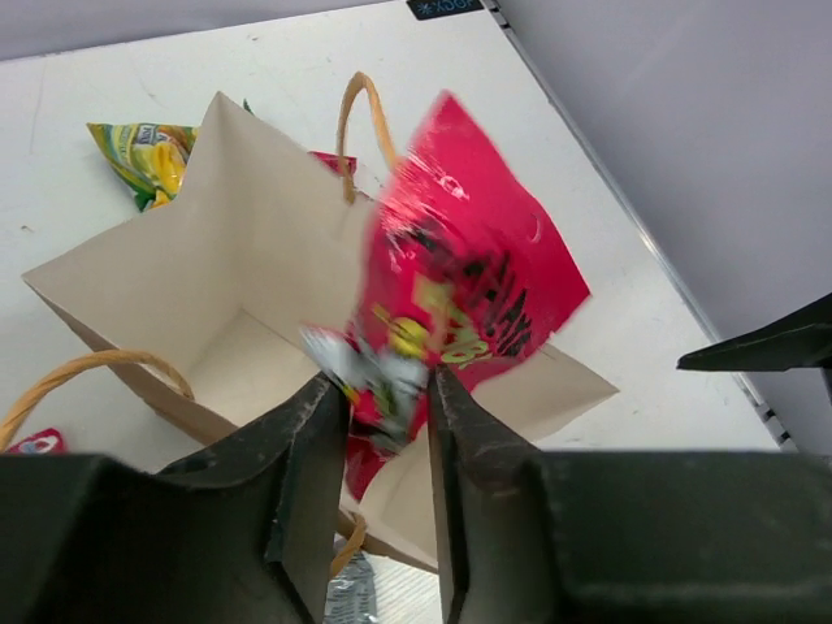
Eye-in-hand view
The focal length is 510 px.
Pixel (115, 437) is 0.0 in above the table.
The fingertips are 12.0 in off the table.
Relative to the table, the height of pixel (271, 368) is 0.7 in.
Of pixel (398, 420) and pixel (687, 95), pixel (398, 420) is higher.
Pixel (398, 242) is 13.2 in above the table.
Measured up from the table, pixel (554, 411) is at 9.8 in.
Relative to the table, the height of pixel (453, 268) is 13.1 in.
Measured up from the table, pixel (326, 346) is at 12.3 in.
